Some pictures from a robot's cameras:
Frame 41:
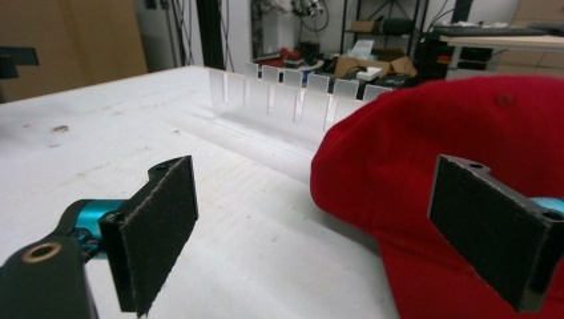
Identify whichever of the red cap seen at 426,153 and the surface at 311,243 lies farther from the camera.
surface at 311,243

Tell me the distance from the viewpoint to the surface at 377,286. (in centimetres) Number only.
17

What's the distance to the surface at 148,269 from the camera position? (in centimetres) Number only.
7

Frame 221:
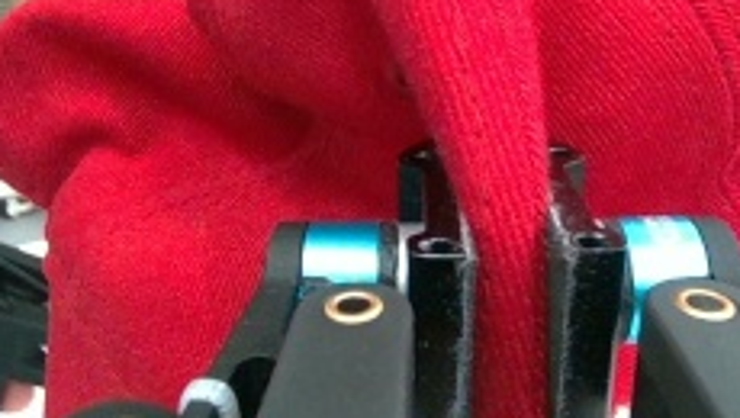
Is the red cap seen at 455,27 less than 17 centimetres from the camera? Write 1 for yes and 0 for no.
1

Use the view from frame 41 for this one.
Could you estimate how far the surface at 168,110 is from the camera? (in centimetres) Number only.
43

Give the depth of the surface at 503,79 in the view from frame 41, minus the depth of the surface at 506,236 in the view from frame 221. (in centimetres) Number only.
7

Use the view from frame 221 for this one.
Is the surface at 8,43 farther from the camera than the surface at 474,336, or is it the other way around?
surface at 8,43

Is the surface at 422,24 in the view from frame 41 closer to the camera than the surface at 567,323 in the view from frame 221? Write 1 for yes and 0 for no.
0

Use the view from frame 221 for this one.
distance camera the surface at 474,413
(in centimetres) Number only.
9

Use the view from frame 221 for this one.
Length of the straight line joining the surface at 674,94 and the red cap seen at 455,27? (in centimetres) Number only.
4

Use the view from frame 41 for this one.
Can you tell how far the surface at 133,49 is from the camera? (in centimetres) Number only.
201

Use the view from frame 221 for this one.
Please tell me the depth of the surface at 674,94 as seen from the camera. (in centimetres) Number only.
10

